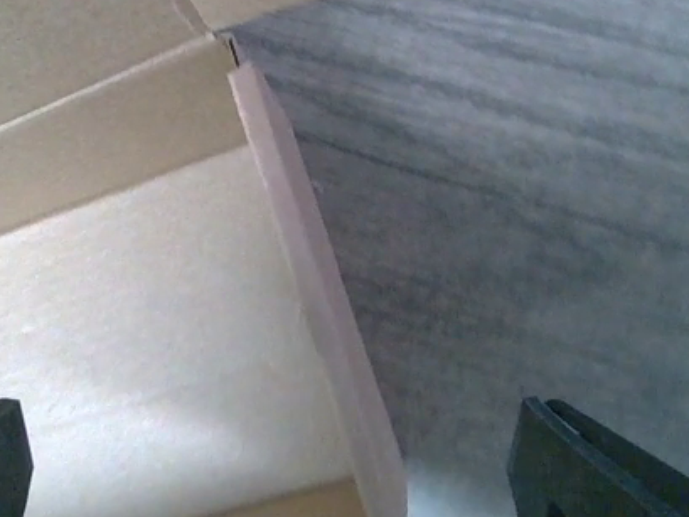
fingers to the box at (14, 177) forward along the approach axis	6.6 centimetres
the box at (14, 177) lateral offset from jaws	5.9 centimetres to the left
